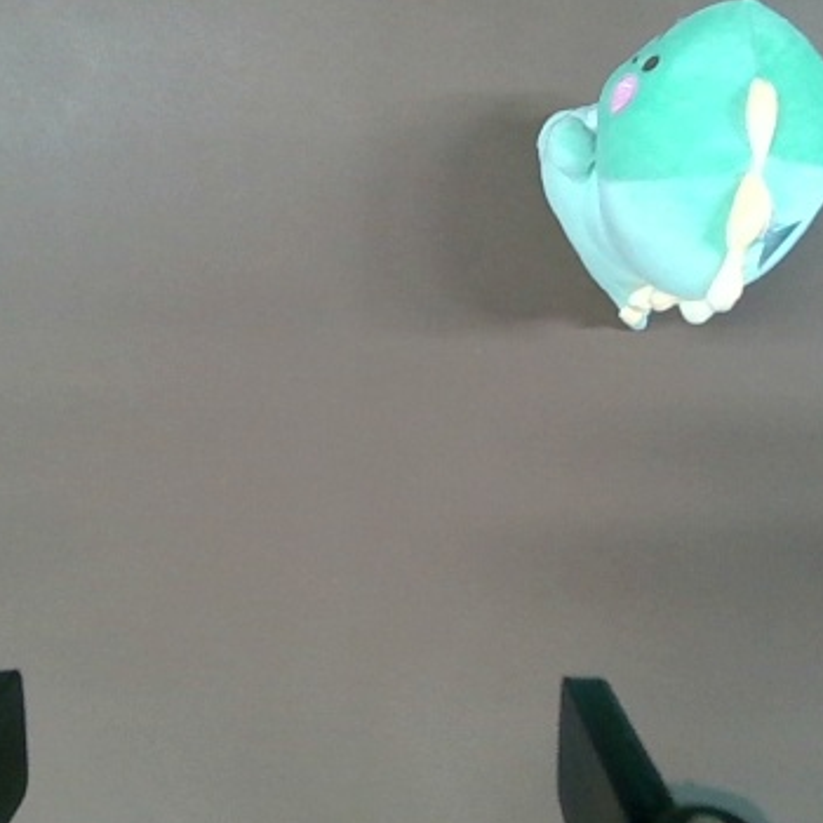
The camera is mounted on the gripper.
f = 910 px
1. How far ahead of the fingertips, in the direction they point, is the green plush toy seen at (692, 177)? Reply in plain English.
Counting only the direction the gripper points, the green plush toy seen at (692, 177) is ahead of the jaw tips by 222 mm.
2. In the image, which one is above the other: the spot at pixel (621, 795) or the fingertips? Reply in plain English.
In the image, the fingertips are above the spot at pixel (621, 795).
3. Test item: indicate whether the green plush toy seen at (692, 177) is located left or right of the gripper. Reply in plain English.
With respect to the fingers, the green plush toy seen at (692, 177) is located on the right.
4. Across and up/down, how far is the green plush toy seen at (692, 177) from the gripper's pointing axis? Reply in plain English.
To line the gripper up with the green plush toy seen at (692, 177) in its own frame, it should move 149 mm right and 113 mm up.
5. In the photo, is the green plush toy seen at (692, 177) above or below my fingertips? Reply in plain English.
The green plush toy seen at (692, 177) appears above the fingertips in the photo.
